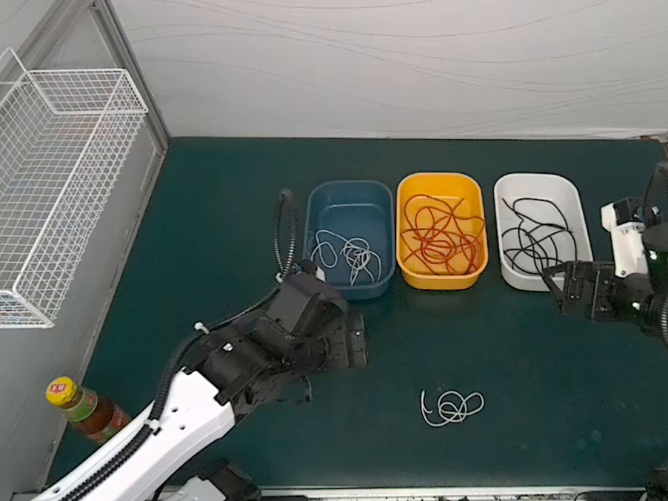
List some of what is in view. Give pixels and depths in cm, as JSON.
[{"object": "yellow plastic bin", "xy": [443, 219], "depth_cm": 108.3}]
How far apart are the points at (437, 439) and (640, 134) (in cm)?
83.7
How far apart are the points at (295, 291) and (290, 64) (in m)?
0.64
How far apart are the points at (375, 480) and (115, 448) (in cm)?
45.1
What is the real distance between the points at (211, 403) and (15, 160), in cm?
49.3
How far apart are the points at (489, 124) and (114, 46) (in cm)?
78.2
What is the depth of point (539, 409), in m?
0.86
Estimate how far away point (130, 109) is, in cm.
77.8
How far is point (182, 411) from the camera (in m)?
0.49
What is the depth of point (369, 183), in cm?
107.6
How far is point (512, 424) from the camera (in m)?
0.84
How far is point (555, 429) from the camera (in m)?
0.83
